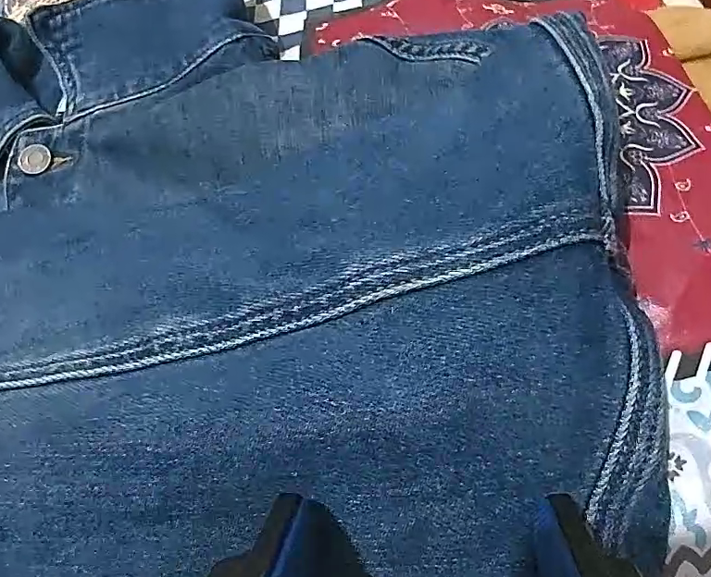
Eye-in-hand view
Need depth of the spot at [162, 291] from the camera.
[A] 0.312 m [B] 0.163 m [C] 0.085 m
B
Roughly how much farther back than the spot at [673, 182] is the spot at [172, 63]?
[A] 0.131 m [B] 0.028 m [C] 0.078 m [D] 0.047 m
C
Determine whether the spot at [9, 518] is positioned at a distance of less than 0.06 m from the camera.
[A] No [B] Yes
A
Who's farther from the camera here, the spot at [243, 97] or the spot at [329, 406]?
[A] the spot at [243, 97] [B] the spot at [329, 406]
A
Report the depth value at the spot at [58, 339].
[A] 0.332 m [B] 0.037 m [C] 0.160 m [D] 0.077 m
C
